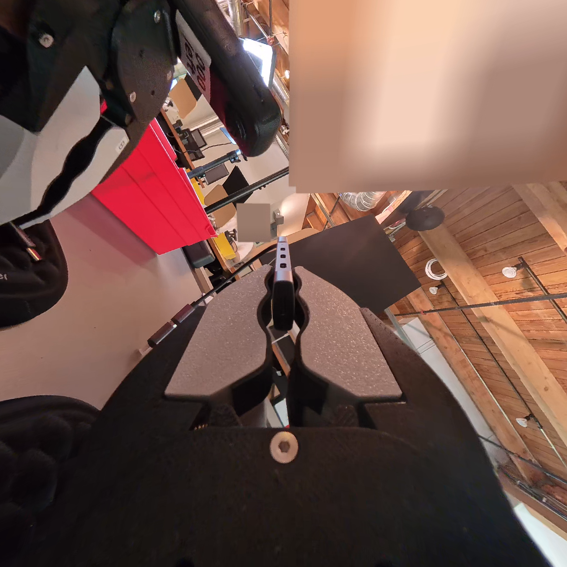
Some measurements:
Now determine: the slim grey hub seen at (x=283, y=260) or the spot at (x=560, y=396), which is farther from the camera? Probably the spot at (x=560, y=396).
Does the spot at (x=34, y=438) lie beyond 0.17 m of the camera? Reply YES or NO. NO
